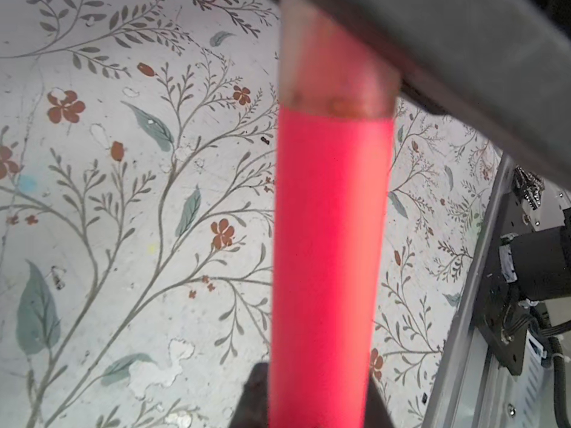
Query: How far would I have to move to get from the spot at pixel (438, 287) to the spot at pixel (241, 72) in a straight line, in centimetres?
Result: 23.4
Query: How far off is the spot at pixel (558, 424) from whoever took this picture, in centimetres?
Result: 40.5
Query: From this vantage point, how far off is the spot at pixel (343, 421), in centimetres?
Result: 6.7
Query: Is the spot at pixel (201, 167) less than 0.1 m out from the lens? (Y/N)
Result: N
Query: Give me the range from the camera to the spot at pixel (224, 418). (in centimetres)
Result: 21.0
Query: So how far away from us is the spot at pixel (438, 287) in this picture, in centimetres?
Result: 35.1
